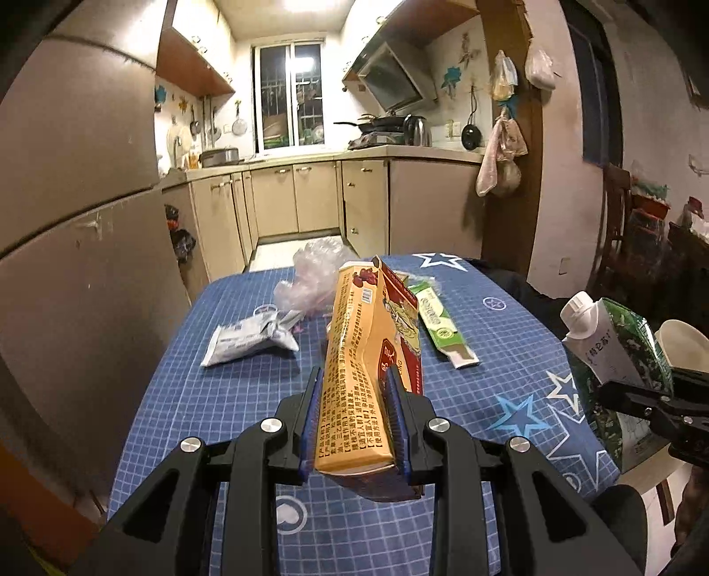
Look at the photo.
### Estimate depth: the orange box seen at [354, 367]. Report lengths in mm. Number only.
113

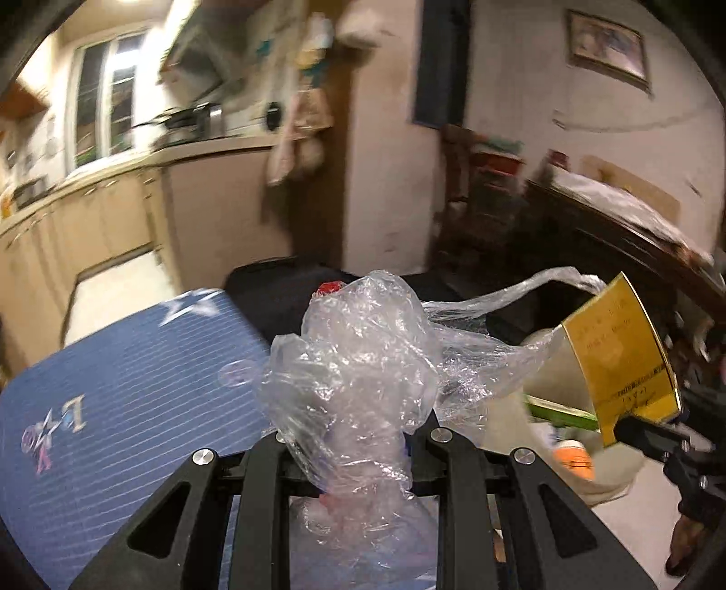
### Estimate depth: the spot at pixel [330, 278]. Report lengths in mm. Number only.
860

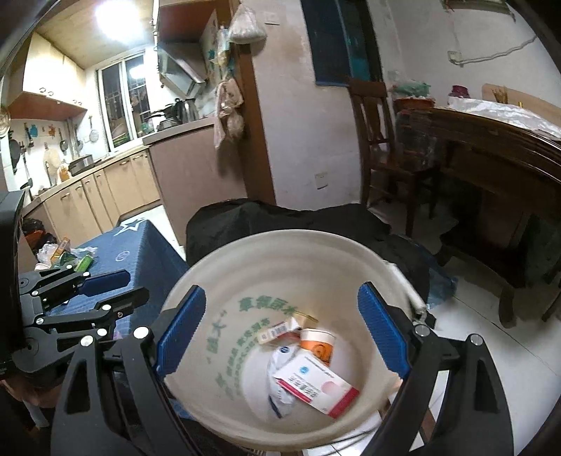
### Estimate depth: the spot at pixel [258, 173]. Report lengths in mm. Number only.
1083

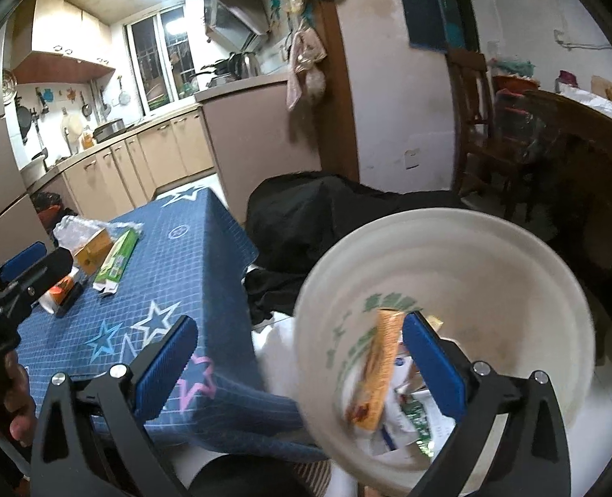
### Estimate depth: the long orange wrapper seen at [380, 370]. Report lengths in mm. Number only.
225

